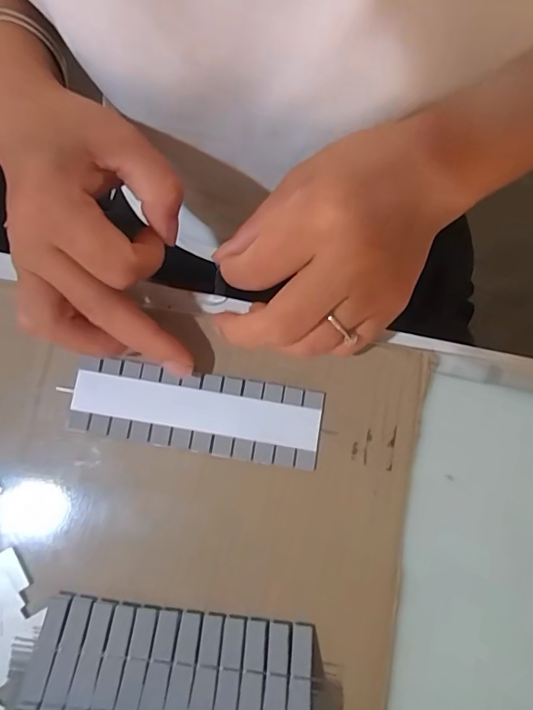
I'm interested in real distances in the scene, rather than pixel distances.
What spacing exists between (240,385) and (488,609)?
189 mm

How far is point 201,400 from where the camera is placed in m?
0.228

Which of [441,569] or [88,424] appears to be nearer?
[88,424]

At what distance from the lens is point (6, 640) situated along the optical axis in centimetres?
21.4

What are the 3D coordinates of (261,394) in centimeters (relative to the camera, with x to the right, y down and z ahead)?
(-0.2, 2.0, 22.8)

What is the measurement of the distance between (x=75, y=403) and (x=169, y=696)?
0.462ft

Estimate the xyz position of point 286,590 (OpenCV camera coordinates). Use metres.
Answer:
(0.010, 0.114, 0.216)

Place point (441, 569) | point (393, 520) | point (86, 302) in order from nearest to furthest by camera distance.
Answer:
point (86, 302) → point (393, 520) → point (441, 569)

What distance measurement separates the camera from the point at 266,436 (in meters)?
0.225

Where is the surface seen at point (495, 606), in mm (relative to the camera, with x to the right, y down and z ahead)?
(128, 140, 248)

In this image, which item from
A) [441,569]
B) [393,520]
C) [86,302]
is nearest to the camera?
[86,302]

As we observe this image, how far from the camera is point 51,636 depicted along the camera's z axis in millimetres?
207

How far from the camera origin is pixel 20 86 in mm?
218

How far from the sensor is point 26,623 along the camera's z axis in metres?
0.215

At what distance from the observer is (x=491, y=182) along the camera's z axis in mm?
219

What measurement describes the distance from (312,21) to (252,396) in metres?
0.165

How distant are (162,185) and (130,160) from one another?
0.055ft

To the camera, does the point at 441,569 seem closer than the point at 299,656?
No

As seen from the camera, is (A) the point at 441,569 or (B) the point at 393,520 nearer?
(B) the point at 393,520

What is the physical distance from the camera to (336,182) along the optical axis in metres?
0.178

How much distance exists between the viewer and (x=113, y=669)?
0.663ft

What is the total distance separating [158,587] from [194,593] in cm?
1.8

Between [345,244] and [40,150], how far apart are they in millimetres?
131
